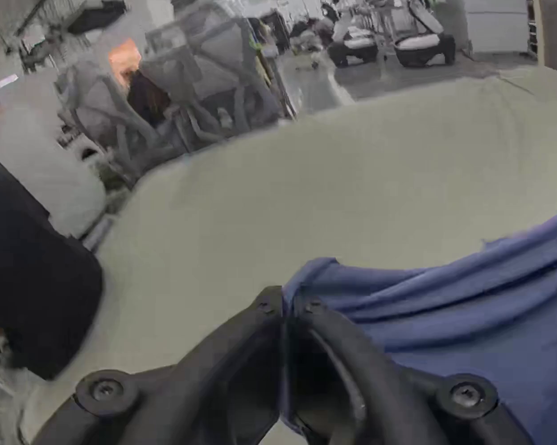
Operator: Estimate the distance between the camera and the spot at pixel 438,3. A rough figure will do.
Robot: 192 cm.
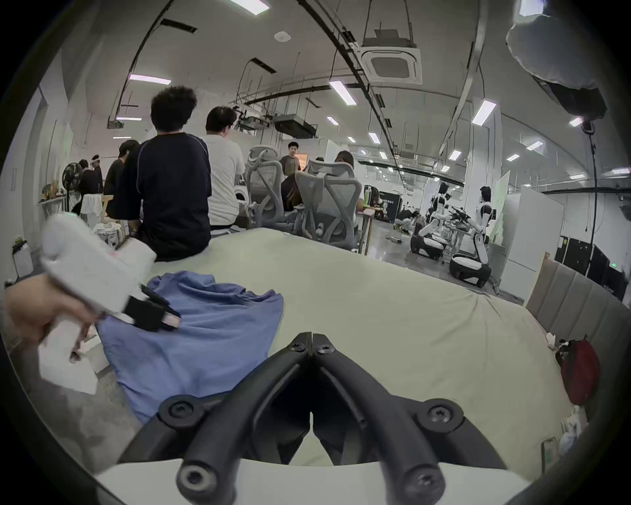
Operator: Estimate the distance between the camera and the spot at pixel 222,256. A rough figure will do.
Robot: 77 cm.
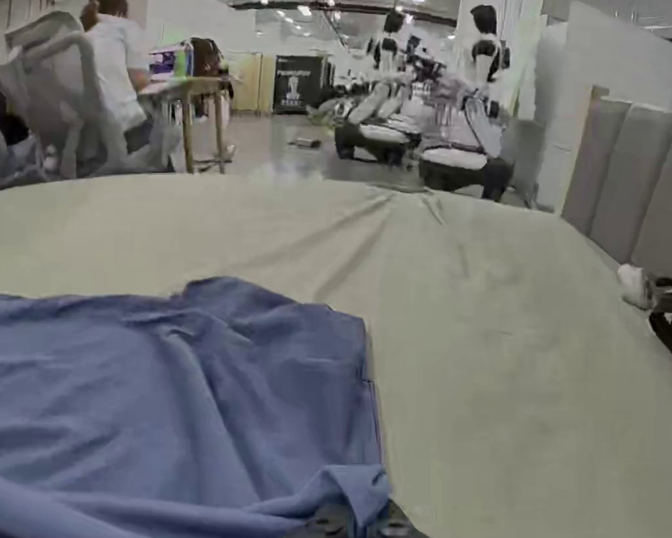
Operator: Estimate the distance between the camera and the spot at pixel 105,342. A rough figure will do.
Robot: 31 cm.
